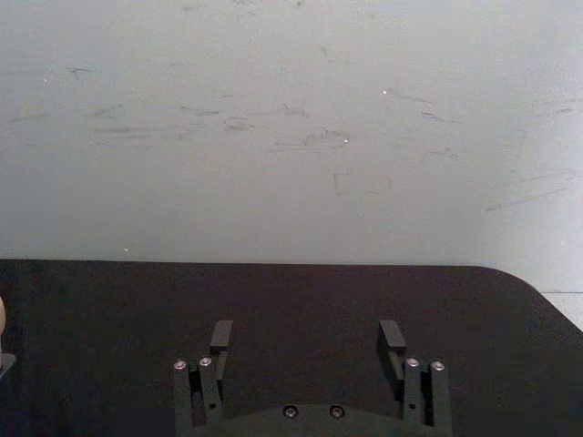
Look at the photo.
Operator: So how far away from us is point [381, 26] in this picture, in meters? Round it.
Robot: It's 0.34 meters away.
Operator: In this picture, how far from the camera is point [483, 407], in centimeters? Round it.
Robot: 28 centimeters or so.
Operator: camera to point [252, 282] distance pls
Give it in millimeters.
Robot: Depth: 400 millimeters.
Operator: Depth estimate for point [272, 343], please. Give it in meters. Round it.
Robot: Close to 0.32 meters.
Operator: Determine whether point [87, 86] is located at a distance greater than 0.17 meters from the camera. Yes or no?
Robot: yes
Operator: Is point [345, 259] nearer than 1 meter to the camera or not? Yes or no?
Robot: yes
